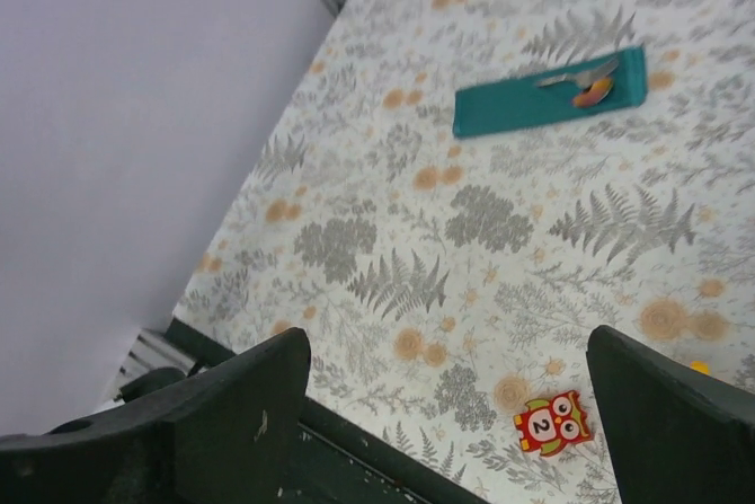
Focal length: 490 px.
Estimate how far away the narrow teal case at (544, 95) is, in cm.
63.8
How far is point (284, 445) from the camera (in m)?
0.126
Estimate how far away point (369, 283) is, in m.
0.662
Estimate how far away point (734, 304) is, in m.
0.463
